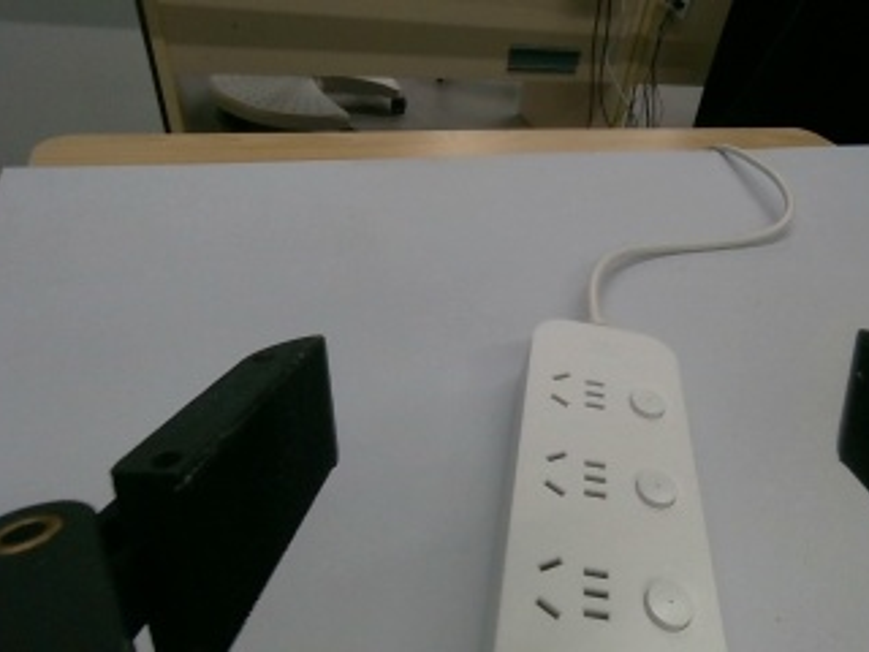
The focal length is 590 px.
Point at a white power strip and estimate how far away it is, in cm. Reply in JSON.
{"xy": [606, 580], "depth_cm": 18.0}
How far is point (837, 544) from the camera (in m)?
0.241
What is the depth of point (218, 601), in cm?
6.9
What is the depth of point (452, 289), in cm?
32.9
